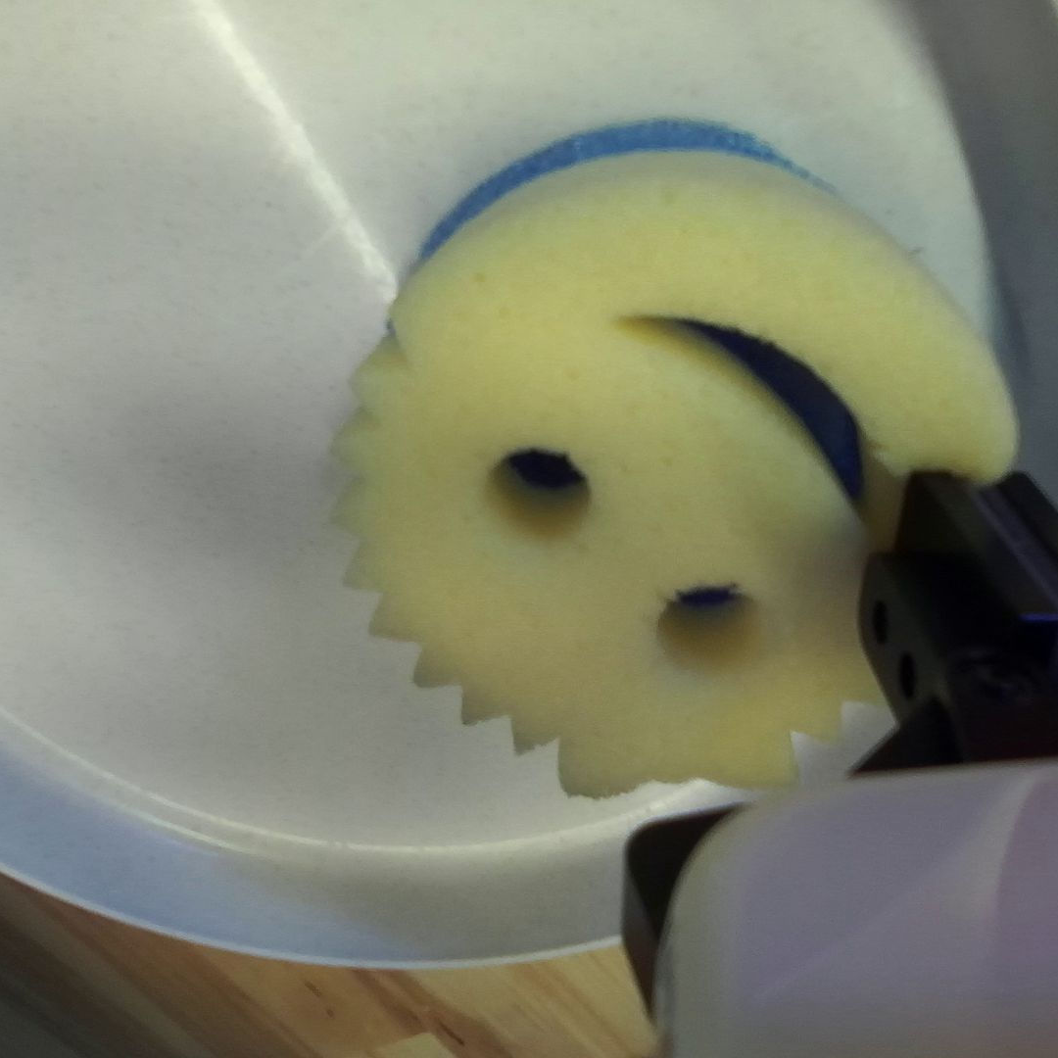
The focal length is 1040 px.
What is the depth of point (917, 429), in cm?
14.5
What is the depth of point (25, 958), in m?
0.28
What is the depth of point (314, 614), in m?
0.22
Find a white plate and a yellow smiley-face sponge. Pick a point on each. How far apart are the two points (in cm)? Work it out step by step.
White plate: pixel (15, 233), depth ≈ 17.3 cm
Yellow smiley-face sponge: pixel (596, 508), depth ≈ 16.3 cm
Gap in the image plane ≈ 10.6 cm
Depth gap = 17.3 − 16.3 = 1.0 cm
Distance = √(gap in the image plane² + depth gap²) = √(10.6² + 1.0²) = 10.6 cm
